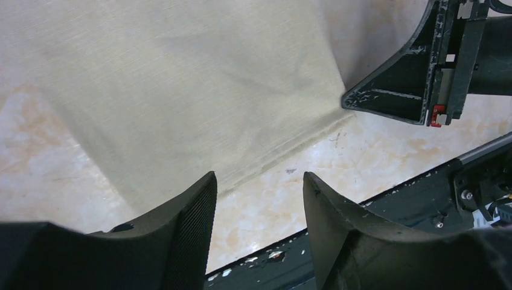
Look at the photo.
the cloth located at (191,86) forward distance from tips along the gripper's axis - 5 in
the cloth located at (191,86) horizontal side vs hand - left
